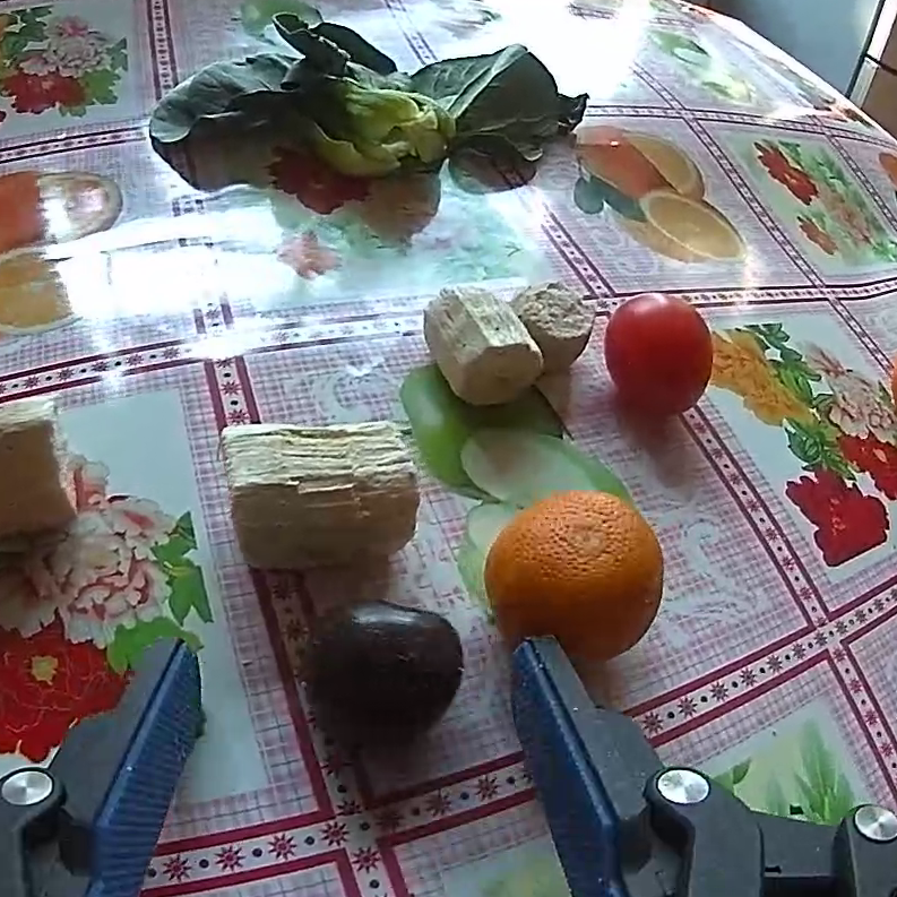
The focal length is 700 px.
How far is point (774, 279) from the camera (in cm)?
23.5
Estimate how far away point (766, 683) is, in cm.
13.2
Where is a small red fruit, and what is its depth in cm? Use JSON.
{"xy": [655, 344], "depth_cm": 16.5}
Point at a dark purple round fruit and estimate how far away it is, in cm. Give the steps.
Location: (385, 666)
Edge pixels: (303, 672), (462, 672)
Span in pixels = 462 - 303 = 159 px
True span ~ 2.7 cm
Depth = focal length * true span / span in pixels = 700 * 2.7 / 159 = 11.9 cm
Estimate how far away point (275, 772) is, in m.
0.12
